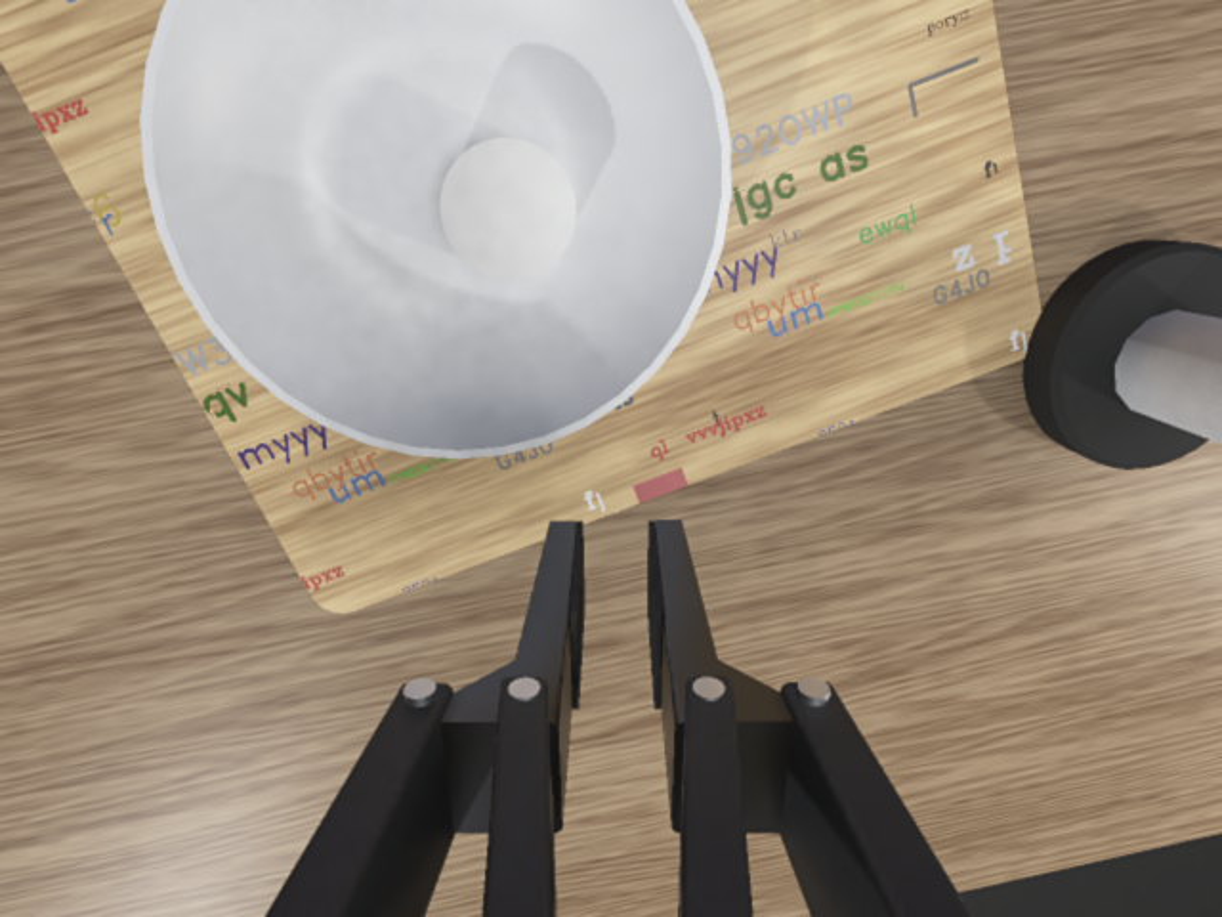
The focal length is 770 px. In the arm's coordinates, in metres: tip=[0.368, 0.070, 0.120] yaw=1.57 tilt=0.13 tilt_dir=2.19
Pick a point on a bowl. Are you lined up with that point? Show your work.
Bowl: pixel (354, 169)
Going straight down, the gripper lands at: (584, 426)
Gap right in the image: about -0.075 m
Gap up in the image: about 0.084 m
Image right, in the arm's axes = (cos(yaw), sin(yaw)) = (cos(1.57), sin(1.57)) = (0.001, 1.000)
Image up, in the arm's axes = (-sin(yaw), cos(yaw)) = (-1.000, 0.001)
Move = gap right * image right + gap up * image up = -0.075 * (0.001, 1.000) + 0.084 * (-1.000, 0.001) = (-0.084, -0.075) m
Goal = tip + move = (0.368, 0.070) + (-0.084, -0.075) = (0.284, -0.005) m
Length of the move = sqrt((-0.084)^2 + (-0.075)^2) = 0.113 m
Lined up (within 0.02 m)? 0.113 >= 0.02, so no
